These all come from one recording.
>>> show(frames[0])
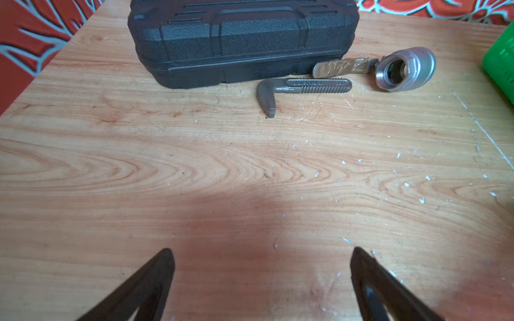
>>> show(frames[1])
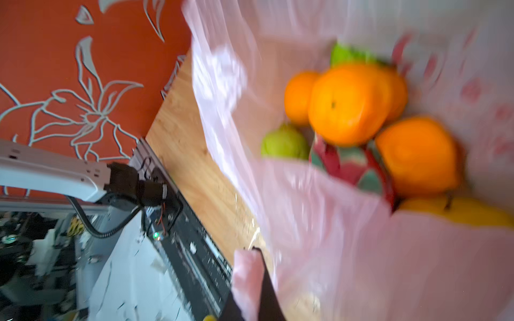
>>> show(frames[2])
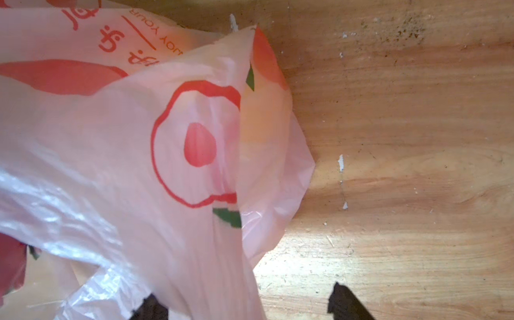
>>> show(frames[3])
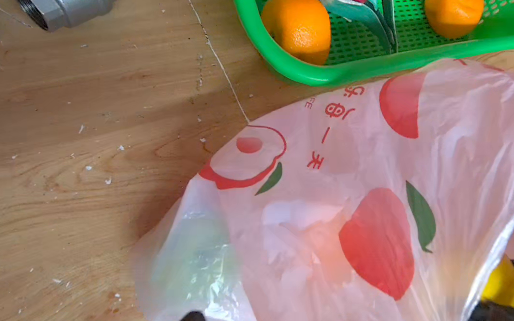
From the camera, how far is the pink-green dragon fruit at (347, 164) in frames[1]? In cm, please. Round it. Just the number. 18
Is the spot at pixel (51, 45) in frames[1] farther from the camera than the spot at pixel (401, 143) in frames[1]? yes
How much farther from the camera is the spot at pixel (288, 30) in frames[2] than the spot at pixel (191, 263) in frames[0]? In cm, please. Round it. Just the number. 8
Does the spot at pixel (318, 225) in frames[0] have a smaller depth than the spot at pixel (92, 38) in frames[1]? yes
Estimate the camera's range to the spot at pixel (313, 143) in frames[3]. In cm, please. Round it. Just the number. 22
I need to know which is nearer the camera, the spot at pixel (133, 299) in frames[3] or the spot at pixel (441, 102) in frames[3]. spot at pixel (441, 102) in frames[3]
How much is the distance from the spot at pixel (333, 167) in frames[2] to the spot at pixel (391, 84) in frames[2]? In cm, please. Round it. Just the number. 8
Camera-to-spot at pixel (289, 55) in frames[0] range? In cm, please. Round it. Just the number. 20
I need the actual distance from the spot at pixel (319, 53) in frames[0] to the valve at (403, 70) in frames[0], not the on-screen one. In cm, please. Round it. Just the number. 10
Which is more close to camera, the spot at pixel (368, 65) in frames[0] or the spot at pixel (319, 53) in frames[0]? spot at pixel (319, 53) in frames[0]
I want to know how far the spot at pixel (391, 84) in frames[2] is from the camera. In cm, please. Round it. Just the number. 21
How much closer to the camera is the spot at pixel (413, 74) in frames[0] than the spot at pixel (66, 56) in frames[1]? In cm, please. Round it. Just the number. 27
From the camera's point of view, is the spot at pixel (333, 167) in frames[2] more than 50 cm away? no
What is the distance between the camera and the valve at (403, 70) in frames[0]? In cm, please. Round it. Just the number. 21
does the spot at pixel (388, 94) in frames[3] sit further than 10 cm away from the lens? yes
